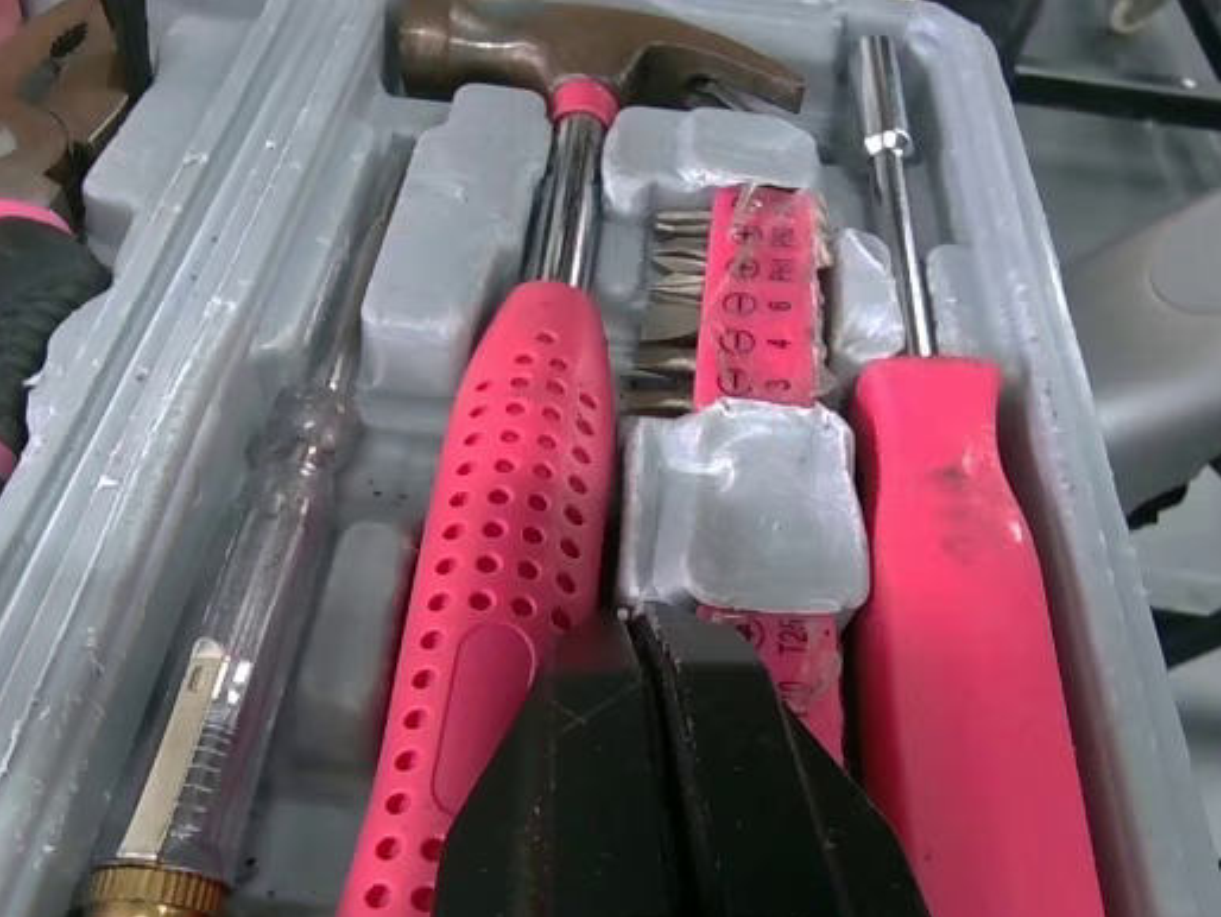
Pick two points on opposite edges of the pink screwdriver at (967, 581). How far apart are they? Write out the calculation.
Real size: about 2.0 cm
Endpoints: (871, 599), (1042, 568)
Apparent size = sqrt((1042 - 871)^2 + (599 - 568)^2) = 174 px
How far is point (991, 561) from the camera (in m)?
0.105
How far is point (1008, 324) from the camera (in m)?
0.133
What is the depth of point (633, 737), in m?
0.070
